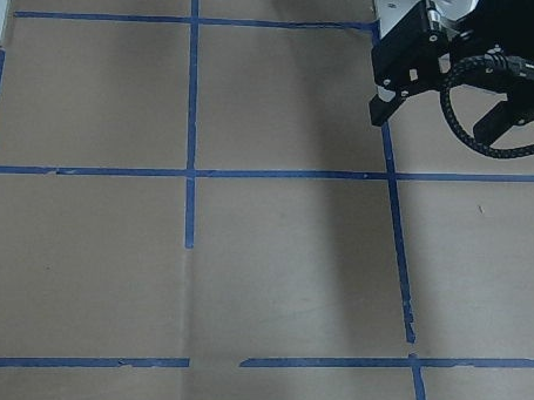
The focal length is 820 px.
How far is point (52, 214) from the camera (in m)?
0.936
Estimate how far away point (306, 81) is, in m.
1.048
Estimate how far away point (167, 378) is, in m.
0.839
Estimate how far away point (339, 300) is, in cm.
89.3
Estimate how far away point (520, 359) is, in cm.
87.1
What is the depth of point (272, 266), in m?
0.913
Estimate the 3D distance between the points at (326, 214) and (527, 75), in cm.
51.5
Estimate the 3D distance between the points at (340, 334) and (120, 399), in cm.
24.1
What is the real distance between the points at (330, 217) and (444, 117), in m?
0.212
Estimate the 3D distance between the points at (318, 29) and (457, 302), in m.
0.421
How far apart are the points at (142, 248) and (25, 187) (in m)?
0.160
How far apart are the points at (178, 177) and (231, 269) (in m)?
0.137
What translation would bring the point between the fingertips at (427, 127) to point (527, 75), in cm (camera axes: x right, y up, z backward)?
1.7, 0.4, 17.5
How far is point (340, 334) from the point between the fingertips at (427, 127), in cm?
32.1
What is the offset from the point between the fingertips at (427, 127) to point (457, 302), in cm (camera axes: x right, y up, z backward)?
9.3, -15.3, -28.3
